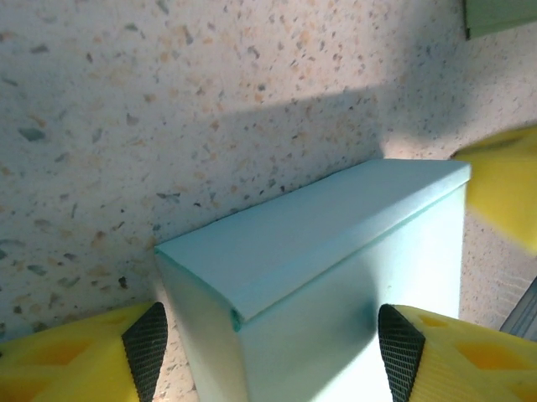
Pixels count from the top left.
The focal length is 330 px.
Query: In the gripper frame, where vertically is the paper box @ (x=336, y=252) compared with the gripper's line of pointing? Use cm. No need to be exact. Answer in a sentence.
Result: Shift 3 centimeters up to line up.
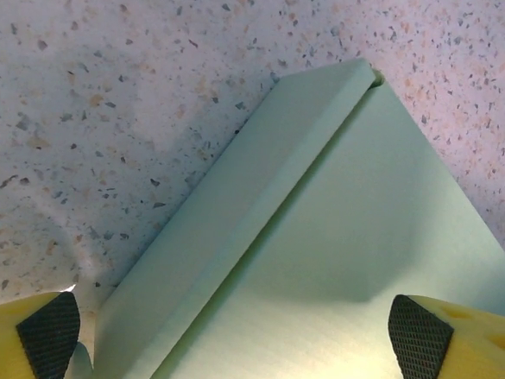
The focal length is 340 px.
Query: In the gripper frame, where vertically is the folded side strip @ (x=237, y=215) compared with the gripper's line of pointing? Use cm. No need to be exact. Answer in a sentence.
Result: Shift 3 centimeters up to line up.
